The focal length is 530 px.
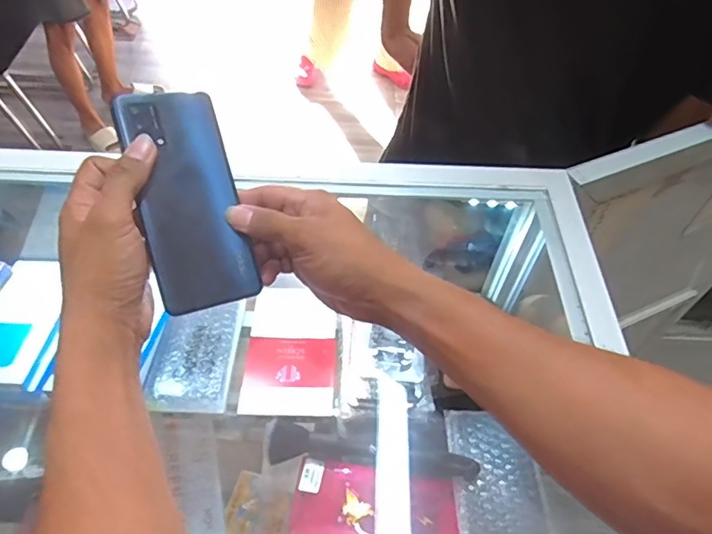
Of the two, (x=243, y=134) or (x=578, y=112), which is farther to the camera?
(x=243, y=134)

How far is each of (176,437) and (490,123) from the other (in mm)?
596

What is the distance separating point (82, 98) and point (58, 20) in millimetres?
348

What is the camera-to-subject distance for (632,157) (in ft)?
1.81

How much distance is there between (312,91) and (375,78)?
1.045ft

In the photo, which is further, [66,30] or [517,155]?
[66,30]

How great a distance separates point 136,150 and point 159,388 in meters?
0.31

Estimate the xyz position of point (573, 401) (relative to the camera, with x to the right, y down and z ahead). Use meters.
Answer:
(0.129, 0.079, 0.313)

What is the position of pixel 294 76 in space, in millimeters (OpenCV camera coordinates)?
(-296, -918, 2547)

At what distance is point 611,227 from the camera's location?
57.33 inches

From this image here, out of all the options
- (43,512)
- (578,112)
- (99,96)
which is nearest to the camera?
(43,512)

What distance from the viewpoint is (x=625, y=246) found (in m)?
1.48

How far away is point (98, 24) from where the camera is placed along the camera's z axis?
2.03m

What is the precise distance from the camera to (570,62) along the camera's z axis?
602 millimetres

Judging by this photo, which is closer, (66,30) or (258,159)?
(66,30)

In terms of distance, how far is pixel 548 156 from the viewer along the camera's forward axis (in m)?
0.68

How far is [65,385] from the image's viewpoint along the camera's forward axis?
29.8 centimetres

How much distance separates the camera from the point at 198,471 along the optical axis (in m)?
0.69

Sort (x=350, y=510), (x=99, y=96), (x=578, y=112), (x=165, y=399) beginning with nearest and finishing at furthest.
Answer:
(x=350, y=510) → (x=165, y=399) → (x=578, y=112) → (x=99, y=96)

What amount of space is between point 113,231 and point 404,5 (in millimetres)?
749

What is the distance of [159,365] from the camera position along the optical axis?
592 millimetres

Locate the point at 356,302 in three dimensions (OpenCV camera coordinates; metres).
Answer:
(0.000, 0.025, 0.377)

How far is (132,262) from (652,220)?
139.0 centimetres
